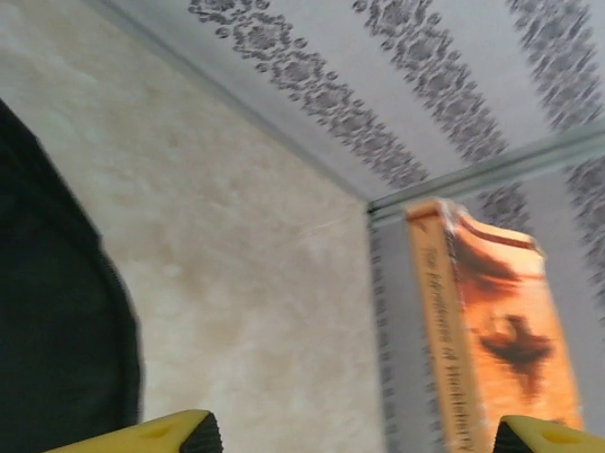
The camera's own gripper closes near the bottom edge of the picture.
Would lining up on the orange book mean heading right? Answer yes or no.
yes

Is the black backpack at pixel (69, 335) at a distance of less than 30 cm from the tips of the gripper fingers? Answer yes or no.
yes

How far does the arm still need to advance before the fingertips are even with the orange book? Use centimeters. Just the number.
9.6

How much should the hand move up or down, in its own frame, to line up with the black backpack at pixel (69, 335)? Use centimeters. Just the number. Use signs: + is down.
4.2

